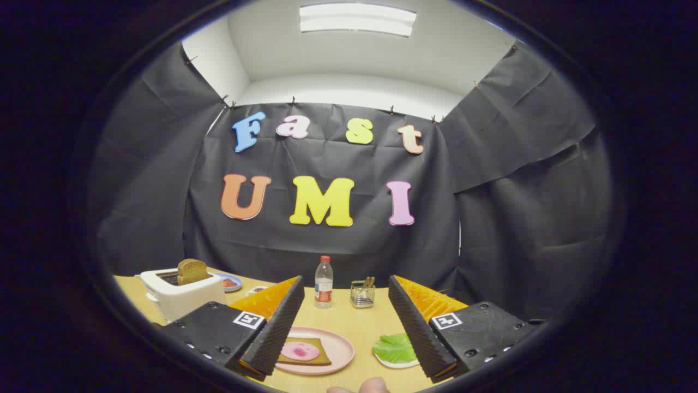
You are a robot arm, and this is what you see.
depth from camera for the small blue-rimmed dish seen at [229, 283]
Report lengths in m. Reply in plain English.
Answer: That's 0.523 m.
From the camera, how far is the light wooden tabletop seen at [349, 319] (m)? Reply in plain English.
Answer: 0.431 m, roughly.
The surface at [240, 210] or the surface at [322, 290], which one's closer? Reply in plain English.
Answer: Closer: the surface at [322, 290]
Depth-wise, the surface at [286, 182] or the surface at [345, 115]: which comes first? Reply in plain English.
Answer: The nearer one is the surface at [286, 182].
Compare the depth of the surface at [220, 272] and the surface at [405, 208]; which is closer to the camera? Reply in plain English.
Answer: Looks like the surface at [220, 272].
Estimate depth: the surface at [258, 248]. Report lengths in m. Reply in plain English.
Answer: The camera is 0.842 m from the surface at [258, 248].
